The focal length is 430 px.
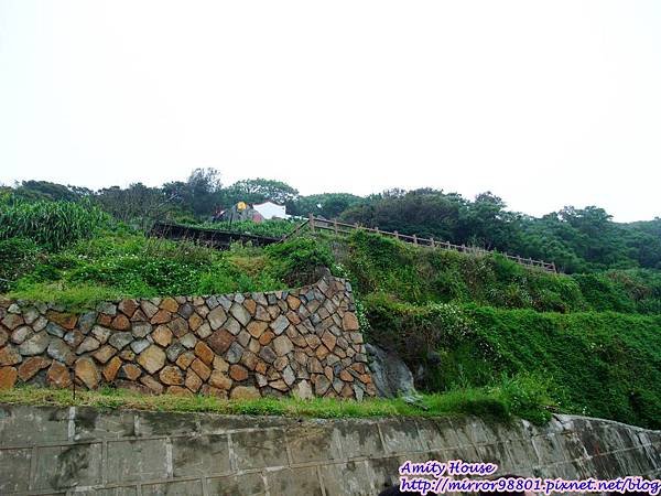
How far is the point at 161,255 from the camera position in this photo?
10.3 metres

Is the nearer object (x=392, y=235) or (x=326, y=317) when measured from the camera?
(x=326, y=317)

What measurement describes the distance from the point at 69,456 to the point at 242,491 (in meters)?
1.66

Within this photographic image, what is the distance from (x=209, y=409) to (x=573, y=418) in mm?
7099

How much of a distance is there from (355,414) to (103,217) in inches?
515

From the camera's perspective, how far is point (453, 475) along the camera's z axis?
6.05 metres

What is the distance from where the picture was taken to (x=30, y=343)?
5.97 metres

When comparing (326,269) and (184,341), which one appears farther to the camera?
(326,269)

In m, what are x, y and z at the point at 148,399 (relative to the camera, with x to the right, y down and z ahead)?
(-2.08, 1.73, 4.94)

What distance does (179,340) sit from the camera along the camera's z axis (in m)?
7.03

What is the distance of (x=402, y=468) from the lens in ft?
18.4

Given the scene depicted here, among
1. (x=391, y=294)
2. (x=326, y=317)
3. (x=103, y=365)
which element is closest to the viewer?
(x=103, y=365)

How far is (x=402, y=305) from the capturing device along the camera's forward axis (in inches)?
473

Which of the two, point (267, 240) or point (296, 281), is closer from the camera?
point (296, 281)

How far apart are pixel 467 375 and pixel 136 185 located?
2929cm

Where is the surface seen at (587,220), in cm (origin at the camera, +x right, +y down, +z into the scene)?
(2509, -263, 4228)

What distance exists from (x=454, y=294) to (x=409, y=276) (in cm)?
195

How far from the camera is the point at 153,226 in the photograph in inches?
652

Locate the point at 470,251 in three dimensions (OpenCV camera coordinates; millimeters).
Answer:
(6520, 179, 20125)

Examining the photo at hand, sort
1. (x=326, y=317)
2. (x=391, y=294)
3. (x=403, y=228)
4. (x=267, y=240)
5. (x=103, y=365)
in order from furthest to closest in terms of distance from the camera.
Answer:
(x=403, y=228) > (x=267, y=240) > (x=391, y=294) > (x=326, y=317) > (x=103, y=365)

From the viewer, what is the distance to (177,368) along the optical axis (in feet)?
22.4

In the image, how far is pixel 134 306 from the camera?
6.88 meters

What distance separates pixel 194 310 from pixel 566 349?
11713mm
